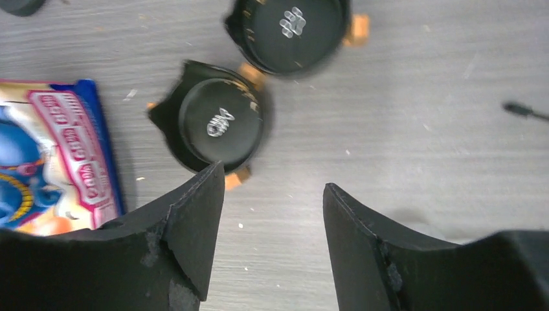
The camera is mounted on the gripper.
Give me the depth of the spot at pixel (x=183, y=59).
Looks like 0.375 m.

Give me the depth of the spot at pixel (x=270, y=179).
Looks like 0.370 m.

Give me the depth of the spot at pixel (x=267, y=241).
Looks like 0.380 m.

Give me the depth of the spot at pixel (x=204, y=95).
Looks like 0.348 m.

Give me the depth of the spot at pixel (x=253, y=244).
Looks like 0.384 m.

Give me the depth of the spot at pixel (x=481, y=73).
Looks like 0.312 m.

